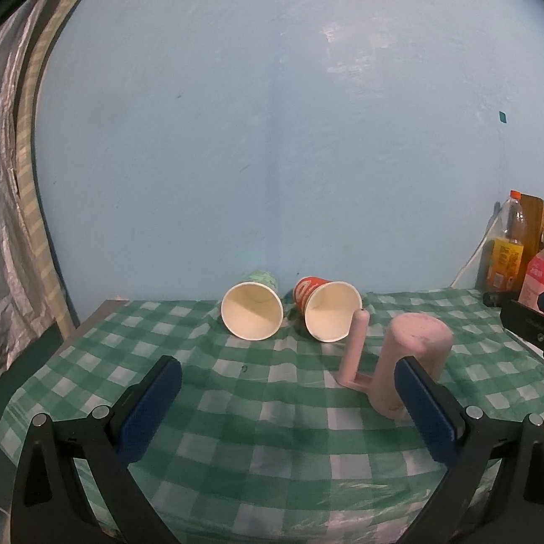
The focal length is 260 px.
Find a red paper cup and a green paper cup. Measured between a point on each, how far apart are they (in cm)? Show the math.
Red paper cup: at (326, 304), depth ≈ 39.9 cm
Green paper cup: at (252, 310), depth ≈ 39.3 cm
Offset in the image plane ≈ 11.6 cm
Depth offset = 39.9 - 39.3 = 0.6 cm
Total distance = √(offset in the image plane² + depth offset²) = √(11.6² + 0.6²) = 11.6 cm
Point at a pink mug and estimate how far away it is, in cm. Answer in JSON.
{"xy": [419, 335], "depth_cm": 20.6}
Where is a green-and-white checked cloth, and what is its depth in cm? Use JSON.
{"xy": [261, 450], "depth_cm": 19.5}
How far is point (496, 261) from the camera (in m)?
0.468
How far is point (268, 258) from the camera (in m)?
0.473
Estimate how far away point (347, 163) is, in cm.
41.7
